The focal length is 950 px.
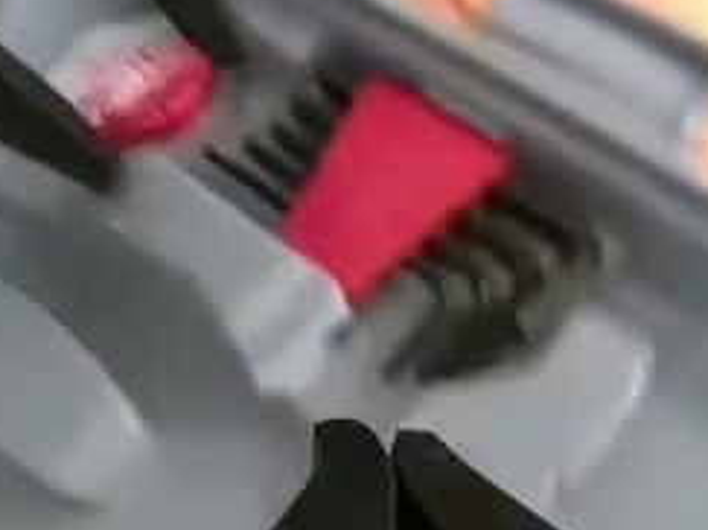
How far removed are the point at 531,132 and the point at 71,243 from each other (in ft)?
0.268

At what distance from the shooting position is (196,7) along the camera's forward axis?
0.132 m

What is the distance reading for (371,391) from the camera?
0.155 meters

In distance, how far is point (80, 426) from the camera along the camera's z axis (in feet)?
0.507

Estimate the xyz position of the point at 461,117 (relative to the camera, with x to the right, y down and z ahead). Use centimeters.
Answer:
(1.8, -2.5, 16.3)

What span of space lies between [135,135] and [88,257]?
0.024 metres

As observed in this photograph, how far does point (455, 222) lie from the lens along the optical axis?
159mm

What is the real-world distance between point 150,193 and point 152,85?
27 millimetres

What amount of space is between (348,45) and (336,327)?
52mm

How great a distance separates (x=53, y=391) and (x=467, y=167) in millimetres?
79

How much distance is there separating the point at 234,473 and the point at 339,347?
1.06 inches

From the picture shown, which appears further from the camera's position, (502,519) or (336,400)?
(336,400)

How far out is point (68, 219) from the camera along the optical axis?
6.52 inches

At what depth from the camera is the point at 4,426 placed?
0.512ft

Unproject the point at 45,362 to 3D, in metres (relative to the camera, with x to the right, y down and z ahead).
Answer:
(-0.053, 0.017, 0.159)

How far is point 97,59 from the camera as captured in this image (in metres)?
0.182

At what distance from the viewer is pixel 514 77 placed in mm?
158

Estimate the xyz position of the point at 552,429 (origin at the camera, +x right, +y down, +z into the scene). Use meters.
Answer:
(0.031, 0.026, 0.148)

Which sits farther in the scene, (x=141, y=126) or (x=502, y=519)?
(x=141, y=126)

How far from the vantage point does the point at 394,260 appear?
154 millimetres

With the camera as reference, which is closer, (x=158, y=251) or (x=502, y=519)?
(x=502, y=519)
